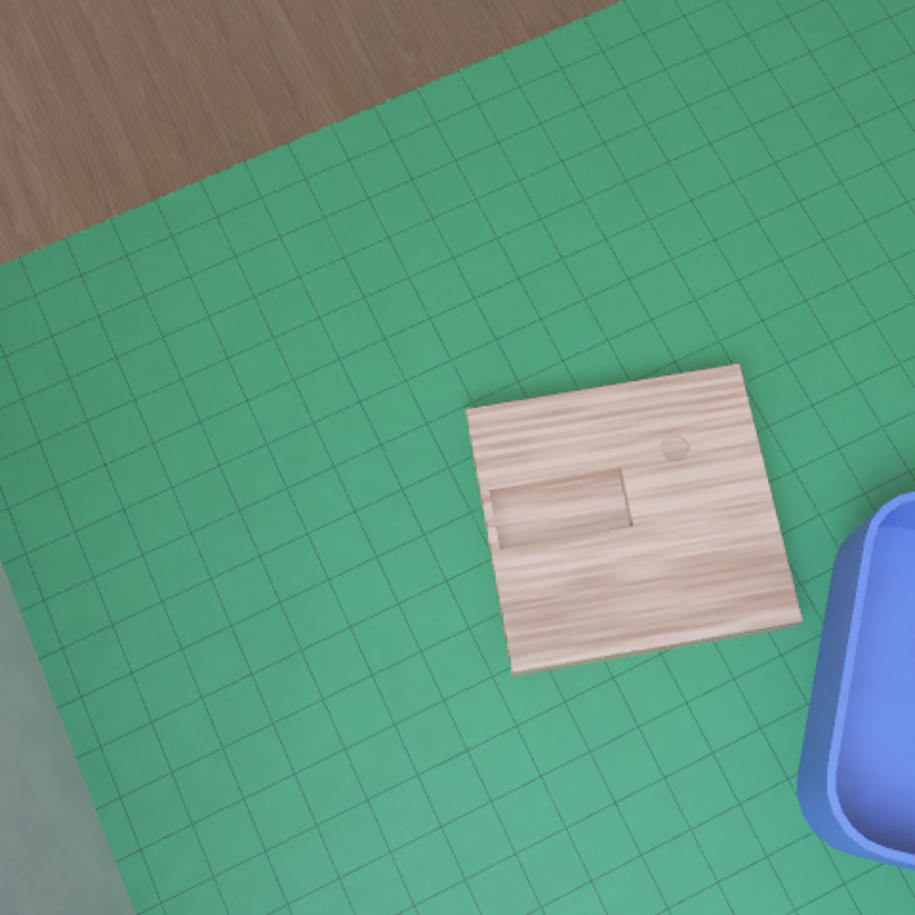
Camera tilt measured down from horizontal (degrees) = 73
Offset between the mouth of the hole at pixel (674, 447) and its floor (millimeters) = 3
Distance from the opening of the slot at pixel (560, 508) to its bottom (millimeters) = 13
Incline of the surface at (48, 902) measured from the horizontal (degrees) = 90
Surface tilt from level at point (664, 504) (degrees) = 0
